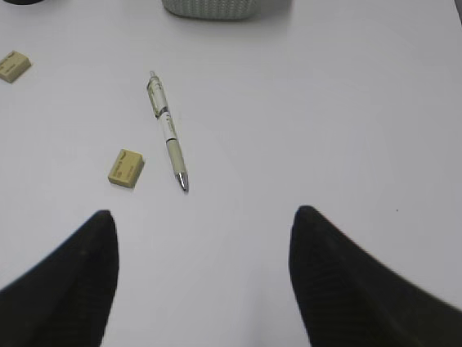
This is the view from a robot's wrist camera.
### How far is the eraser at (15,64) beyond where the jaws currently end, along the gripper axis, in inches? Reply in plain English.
In the gripper's forward direction, the gap from the tips to the eraser at (15,64) measures 13.1 inches.

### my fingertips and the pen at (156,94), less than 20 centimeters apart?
no

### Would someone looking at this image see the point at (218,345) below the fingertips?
Yes.

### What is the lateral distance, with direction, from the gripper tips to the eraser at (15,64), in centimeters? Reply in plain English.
Measured sideways from the fingers, the position of the eraser at (15,64) is 19.5 centimeters to the left.

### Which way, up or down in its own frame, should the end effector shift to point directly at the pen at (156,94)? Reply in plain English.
For pointing at the pen at (156,94), the required vertical shift in the tool frame is down.

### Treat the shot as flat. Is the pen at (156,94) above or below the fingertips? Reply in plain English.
The pen at (156,94) appears above the fingertips in the shot.

